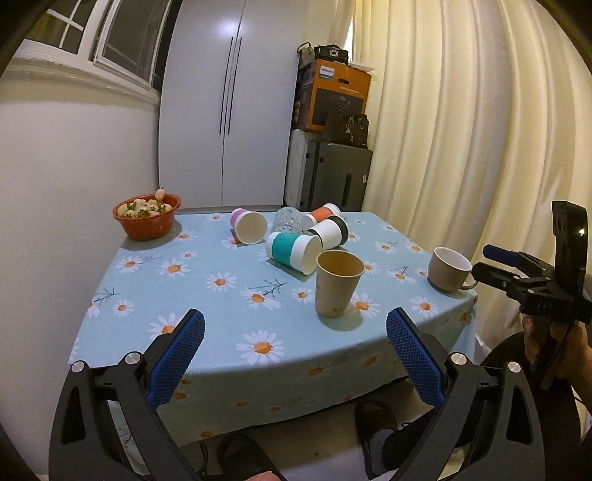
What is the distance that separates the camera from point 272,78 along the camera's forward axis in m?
1.35

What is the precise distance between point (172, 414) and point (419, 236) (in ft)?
4.20

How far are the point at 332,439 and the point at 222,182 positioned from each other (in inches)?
67.34

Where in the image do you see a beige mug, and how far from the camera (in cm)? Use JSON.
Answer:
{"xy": [448, 268], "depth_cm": 39.1}

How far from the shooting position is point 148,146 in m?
1.20

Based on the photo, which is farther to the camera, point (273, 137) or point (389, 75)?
point (273, 137)

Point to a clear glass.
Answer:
(287,218)

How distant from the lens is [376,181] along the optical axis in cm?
138.2

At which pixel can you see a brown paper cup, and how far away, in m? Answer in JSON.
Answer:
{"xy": [336, 284], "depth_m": 0.299}

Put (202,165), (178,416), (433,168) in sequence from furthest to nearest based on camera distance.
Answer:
(202,165), (433,168), (178,416)

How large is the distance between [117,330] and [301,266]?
32.6cm

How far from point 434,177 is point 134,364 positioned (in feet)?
4.11

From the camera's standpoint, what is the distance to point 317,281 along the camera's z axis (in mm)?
323

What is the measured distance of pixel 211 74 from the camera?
1.20 meters

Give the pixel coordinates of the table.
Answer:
[207, 318]

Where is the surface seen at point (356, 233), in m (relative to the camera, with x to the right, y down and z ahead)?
(0.168, -0.041, 0.636)

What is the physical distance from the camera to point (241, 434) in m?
0.44

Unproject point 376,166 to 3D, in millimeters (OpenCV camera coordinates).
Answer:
(515, -522, 1351)

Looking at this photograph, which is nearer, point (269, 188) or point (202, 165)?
point (202, 165)

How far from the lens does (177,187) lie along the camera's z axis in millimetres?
1540

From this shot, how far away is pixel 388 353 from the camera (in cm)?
34.6
